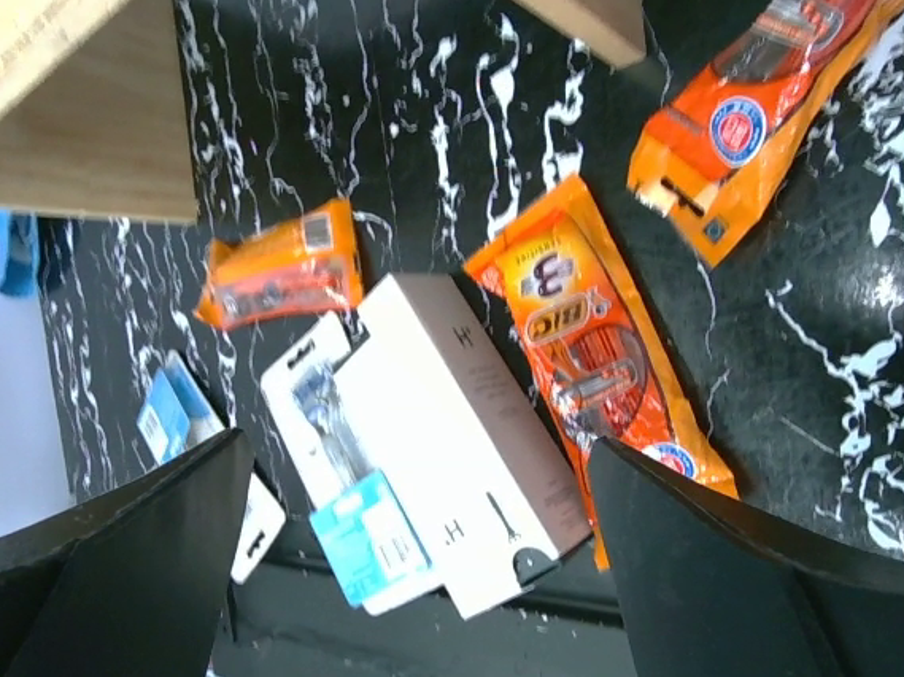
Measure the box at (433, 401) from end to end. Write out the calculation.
Physical size ≈ 16.8 cm
Edge pixels: (370, 292), (534, 577)
Apparent size = √((534 - 370)² + (577 - 292)²) = 329 px
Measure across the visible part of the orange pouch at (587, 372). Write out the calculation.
Physical size ≈ 6.0 cm
Edge pixels: (543, 395), (656, 337)
Apparent size = √((656 - 543)² + (395 - 337)²) = 127 px
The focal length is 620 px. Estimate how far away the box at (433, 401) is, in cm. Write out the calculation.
Distance from the camera = focal length × physical size / apparent size = 620 × 16.8 / 329 = 31.7 cm
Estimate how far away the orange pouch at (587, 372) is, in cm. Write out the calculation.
Distance from the camera = focal length × physical size / apparent size = 620 × 6.0 / 127 = 29.3 cm
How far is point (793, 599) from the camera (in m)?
0.064
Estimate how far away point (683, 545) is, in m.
0.091
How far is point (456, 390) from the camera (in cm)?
31.1
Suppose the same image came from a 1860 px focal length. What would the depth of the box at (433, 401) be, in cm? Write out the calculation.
Distance from the camera = focal length × physical size / apparent size = 1860 × 16.8 / 329 = 95.0 cm
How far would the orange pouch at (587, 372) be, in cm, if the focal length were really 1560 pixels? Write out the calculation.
Distance from the camera = focal length × physical size / apparent size = 1560 × 6.0 / 127 = 73.7 cm
